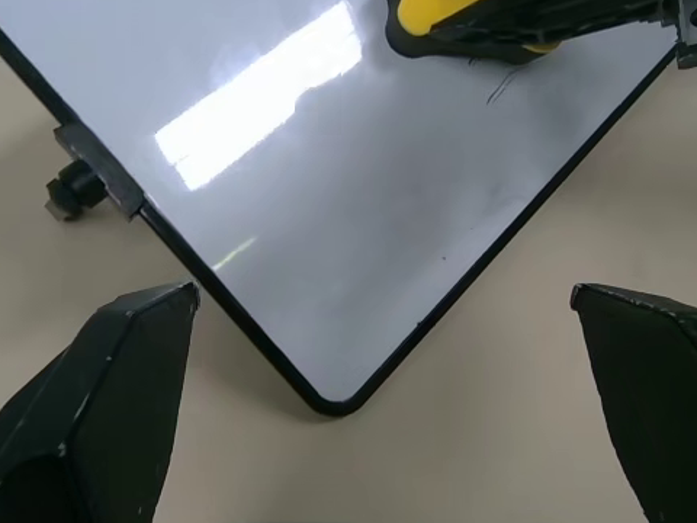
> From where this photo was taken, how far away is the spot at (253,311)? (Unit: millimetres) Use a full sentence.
The camera sees the spot at (253,311) at a depth of 152 mm.
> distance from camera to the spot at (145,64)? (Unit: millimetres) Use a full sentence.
The spot at (145,64) is at a depth of 150 mm.
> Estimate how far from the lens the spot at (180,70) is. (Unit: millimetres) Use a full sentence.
The range from the camera to the spot at (180,70) is 154 mm.
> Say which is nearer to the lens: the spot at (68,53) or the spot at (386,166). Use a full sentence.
Of the two, the spot at (68,53) and the spot at (386,166), the one nearest the camera is the spot at (68,53).
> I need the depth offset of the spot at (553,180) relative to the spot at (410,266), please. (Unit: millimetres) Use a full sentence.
With the spot at (410,266) set to zero depth, the spot at (553,180) sits at 36 mm.
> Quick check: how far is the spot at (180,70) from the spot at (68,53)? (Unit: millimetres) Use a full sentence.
The estimated distance from the spot at (68,53) to the spot at (180,70) is 28 mm.
